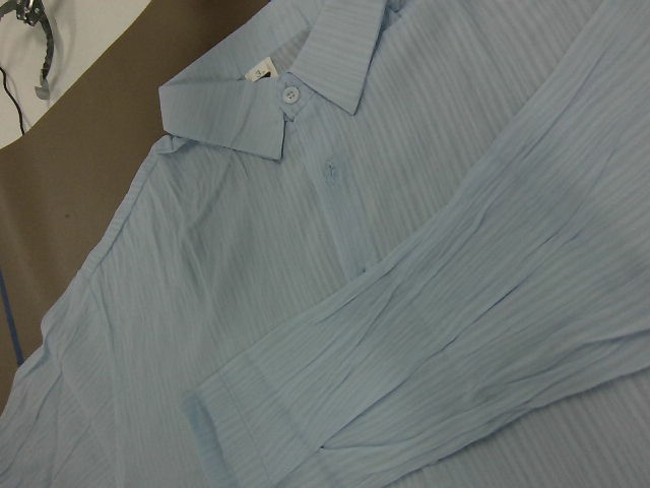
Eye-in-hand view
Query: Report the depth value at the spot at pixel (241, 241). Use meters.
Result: roughly 0.358 m
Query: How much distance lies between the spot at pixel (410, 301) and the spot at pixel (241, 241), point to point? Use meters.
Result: roughly 0.139 m
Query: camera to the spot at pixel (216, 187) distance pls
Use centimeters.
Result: roughly 37.3 cm
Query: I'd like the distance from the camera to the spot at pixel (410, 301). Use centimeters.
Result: roughly 29.4 cm
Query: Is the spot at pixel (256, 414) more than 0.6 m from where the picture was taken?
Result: no
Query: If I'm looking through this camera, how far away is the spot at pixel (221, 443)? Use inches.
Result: roughly 13.7 in
